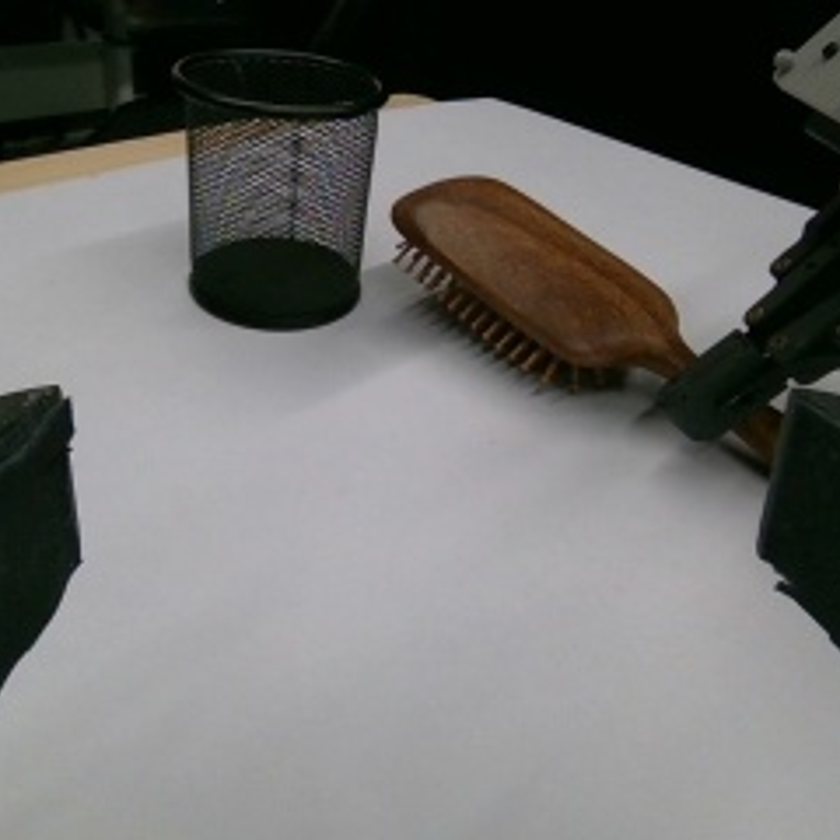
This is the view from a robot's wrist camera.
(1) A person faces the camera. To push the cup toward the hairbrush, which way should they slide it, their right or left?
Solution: left
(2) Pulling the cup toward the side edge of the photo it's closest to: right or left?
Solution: left
